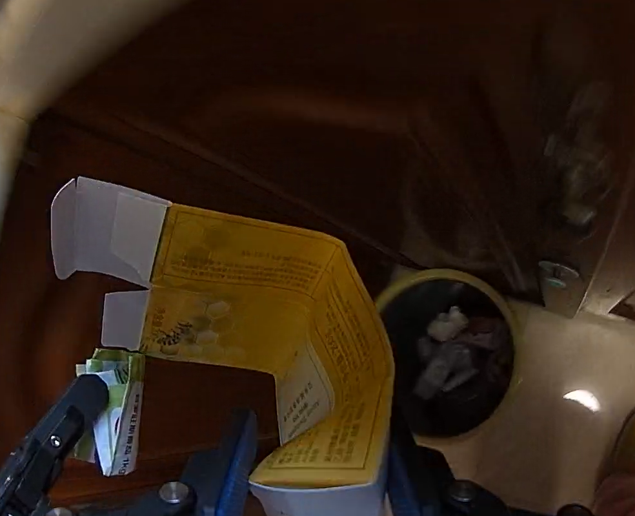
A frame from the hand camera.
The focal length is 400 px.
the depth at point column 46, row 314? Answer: 253 mm
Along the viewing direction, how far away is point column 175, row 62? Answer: 162 mm
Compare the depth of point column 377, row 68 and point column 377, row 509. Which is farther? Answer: point column 377, row 68
